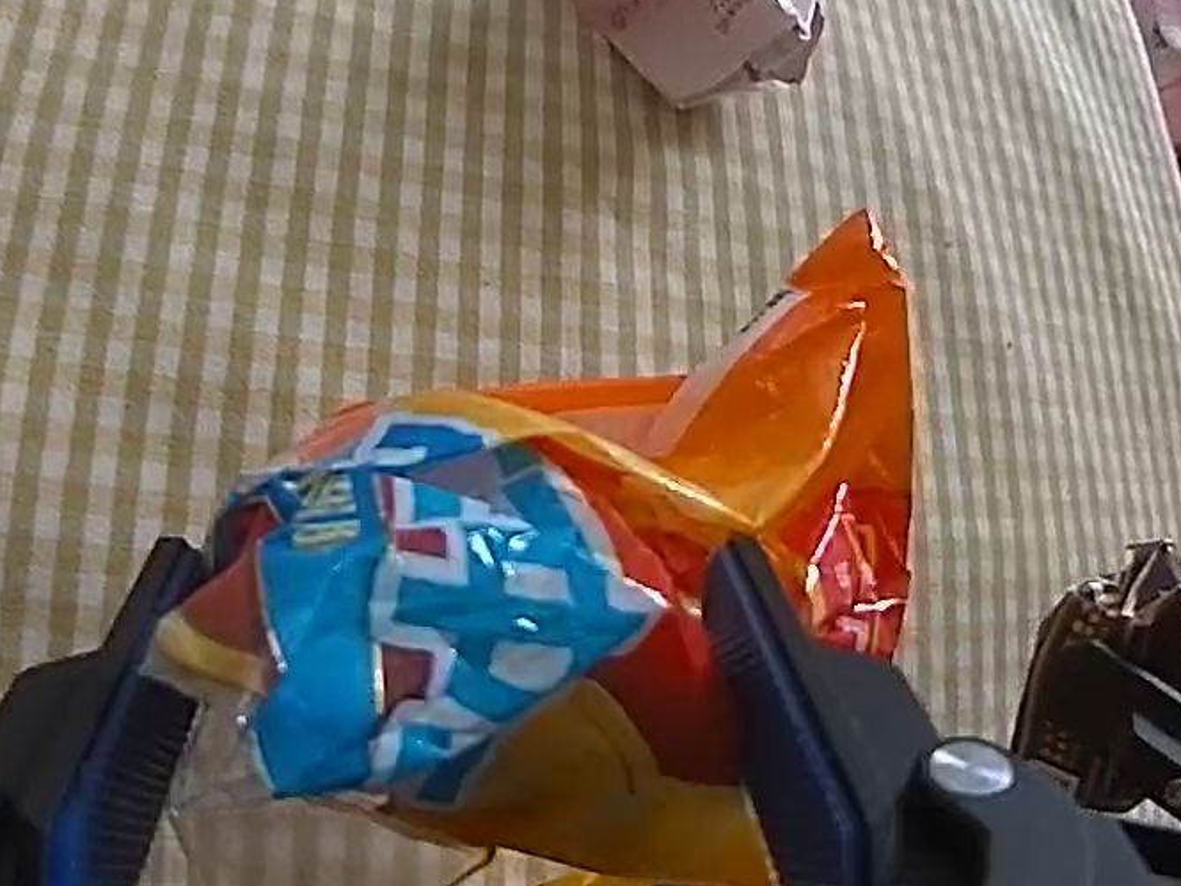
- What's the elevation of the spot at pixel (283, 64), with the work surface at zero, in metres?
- 0.000 m
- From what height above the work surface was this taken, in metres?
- 0.220 m
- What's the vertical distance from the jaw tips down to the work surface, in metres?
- 0.094 m
